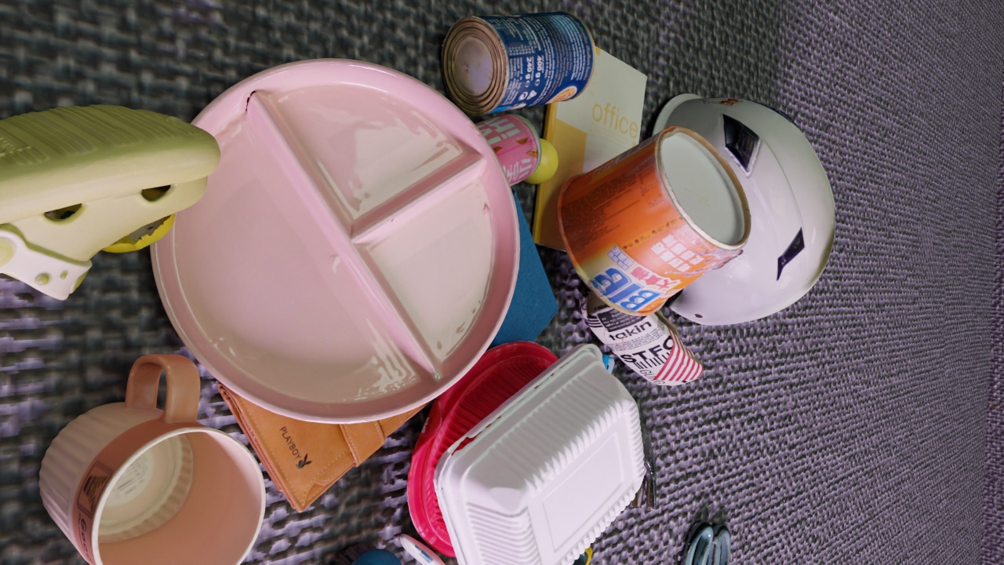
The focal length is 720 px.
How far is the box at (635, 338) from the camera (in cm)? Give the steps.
Edges: (590, 291), (685, 382)
Actual size ≈ 13.7 cm
Size in pixels = √((685 − 590)² + (382 − 291)²) = 132 px
Depth = focal length × actual size / size in pixels = 720 × 13.7 / 132 = 74.7 cm
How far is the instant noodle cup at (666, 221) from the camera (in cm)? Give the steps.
Edges: (573, 265), (737, 178)
Actual size ≈ 16.6 cm
Size in pixels = √((737 − 573)² + (265 − 178)²) = 186 px
Depth = focal length × actual size / size in pixels = 720 × 16.6 / 186 = 64.3 cm
